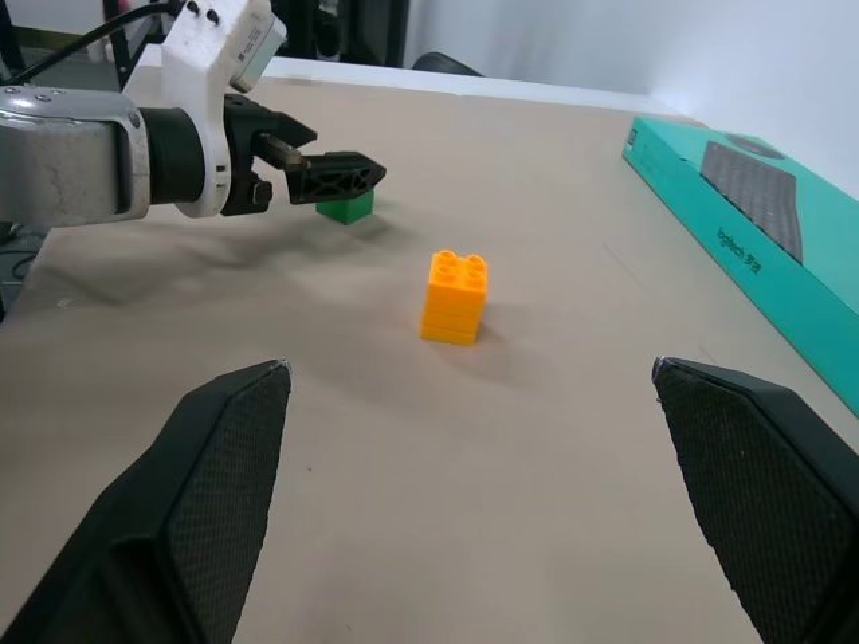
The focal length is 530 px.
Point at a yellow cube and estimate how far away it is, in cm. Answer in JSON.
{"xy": [454, 298], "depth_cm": 27.7}
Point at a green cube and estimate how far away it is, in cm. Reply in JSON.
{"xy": [345, 205], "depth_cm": 36.7}
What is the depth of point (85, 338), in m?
0.253
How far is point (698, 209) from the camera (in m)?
0.447
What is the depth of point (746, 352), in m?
0.338
